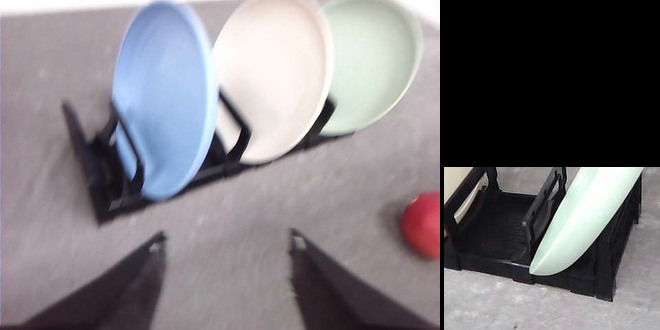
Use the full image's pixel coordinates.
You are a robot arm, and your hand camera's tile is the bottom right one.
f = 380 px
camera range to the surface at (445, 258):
41 cm.
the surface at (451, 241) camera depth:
39 cm.
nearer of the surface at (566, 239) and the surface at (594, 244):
The surface at (566, 239).
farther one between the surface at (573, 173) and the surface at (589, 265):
The surface at (573, 173).
